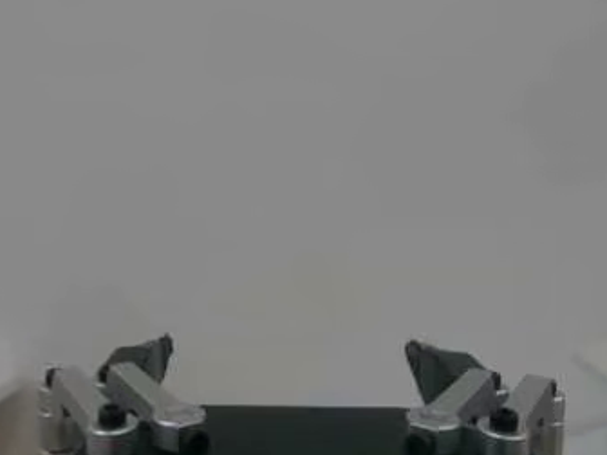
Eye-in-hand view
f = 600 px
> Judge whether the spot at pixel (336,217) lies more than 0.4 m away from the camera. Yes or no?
yes
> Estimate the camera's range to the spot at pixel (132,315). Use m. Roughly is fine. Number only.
0.68
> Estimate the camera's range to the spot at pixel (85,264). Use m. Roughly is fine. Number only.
0.68
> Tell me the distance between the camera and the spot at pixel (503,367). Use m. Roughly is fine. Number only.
0.66
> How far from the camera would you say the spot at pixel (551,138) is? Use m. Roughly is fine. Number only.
0.65
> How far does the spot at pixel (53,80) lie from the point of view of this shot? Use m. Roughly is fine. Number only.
0.67
